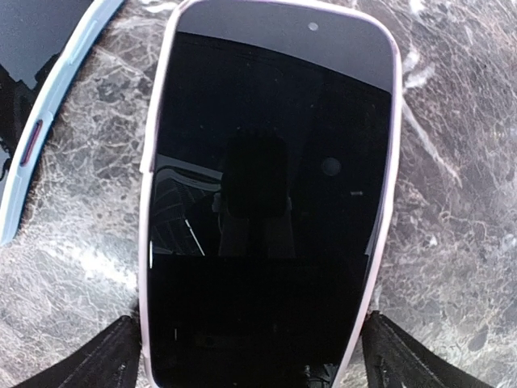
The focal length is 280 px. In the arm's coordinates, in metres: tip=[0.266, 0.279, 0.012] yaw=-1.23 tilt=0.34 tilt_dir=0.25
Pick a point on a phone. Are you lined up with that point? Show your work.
Phone: pixel (270, 159)
Going straight down, the gripper lands at: (251, 334)
Gap right in the picture ≈ 0.006 m
Gap up in the picture ≈ 0.063 m
Picture right, in the arm's axes = (cos(yaw), sin(yaw)) = (cos(-1.23), sin(-1.23)) = (0.334, -0.942)
Picture up, in the arm's axes = (-sin(yaw), cos(yaw)) = (0.942, 0.334)
Move = gap right × picture right + gap up × picture up = 0.006 × (0.334, -0.942) + 0.063 × (0.942, 0.334) = (0.061, 0.015) m
New position = tip + move = (0.266, 0.279) + (0.061, 0.015) = (0.327, 0.294) m
Distance to move = √(0.061² + 0.015²) = 0.063 m
Lined up (within 0.02 m)? 0.063 ≥ 0.02, so no
